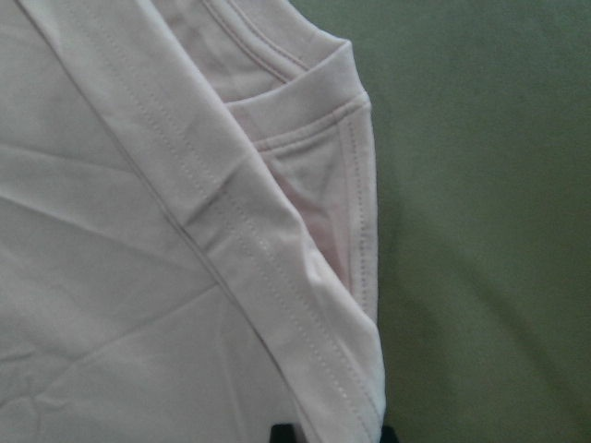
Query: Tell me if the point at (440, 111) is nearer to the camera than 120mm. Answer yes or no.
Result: no
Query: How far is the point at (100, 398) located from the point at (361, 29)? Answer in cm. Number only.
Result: 16.1
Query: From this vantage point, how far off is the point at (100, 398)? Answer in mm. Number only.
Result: 149
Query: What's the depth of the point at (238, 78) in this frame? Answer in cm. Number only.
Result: 15.5
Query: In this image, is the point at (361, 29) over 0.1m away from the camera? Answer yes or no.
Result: yes
